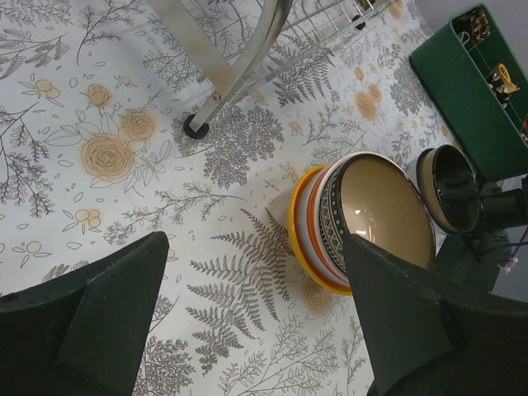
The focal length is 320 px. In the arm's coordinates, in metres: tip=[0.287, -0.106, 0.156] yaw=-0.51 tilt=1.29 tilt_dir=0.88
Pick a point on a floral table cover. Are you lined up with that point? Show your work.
Floral table cover: pixel (101, 169)
Where the gripper would land if it went straight down: (167, 274)
Gap right in the picture ≈ -0.061 m
Gap up in the picture ≈ 0.077 m
Picture right, in the arm's axes = (cos(yaw), sin(yaw)) = (cos(-0.51), sin(-0.51)) = (0.873, -0.488)
Picture up, in the arm's axes = (-sin(yaw), cos(yaw)) = (0.488, 0.873)
Move = gap right · picture right + gap up · picture up = -0.061 · (0.873, -0.488) + 0.077 · (0.488, 0.873) = (-0.016, 0.097) m
Target = tip + move = (0.287, -0.106) + (-0.016, 0.097) = (0.271, -0.009) m
Length of the move = √((-0.016)² + 0.097²) = 0.098 m
Lined up (within 0.02 m)? 0.098 ≥ 0.02, so no
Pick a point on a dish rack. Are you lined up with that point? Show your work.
Dish rack: pixel (318, 12)
Where the gripper would land if it went straight down: (167, 274)
Gap right in the picture ≈ 0.174 m
Gap up in the picture ≈ 0.386 m
Picture right, in the arm's axes = (cos(yaw), sin(yaw)) = (cos(-0.51), sin(-0.51)) = (0.873, -0.488)
Picture up, in the arm's axes = (-sin(yaw), cos(yaw)) = (0.488, 0.873)
Move = gap right · picture right + gap up · picture up = 0.174 · (0.873, -0.488) + 0.386 · (0.488, 0.873) = (0.340, 0.252) m
Target = tip + move = (0.287, -0.106) + (0.340, 0.252) = (0.627, 0.146) m
Length of the move = √(0.340² + 0.252²) = 0.423 m
Lined up (within 0.02 m)? 0.423 ≥ 0.02, so no
